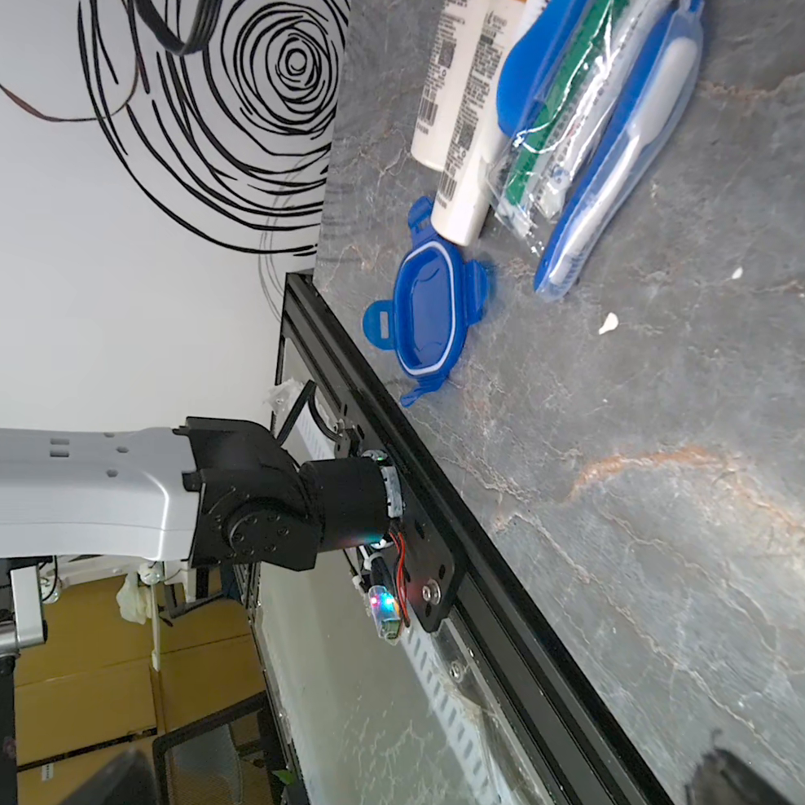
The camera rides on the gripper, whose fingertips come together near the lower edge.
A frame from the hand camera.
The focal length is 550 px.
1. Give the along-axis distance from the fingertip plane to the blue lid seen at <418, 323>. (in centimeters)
31.4cm
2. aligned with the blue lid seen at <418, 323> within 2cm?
yes
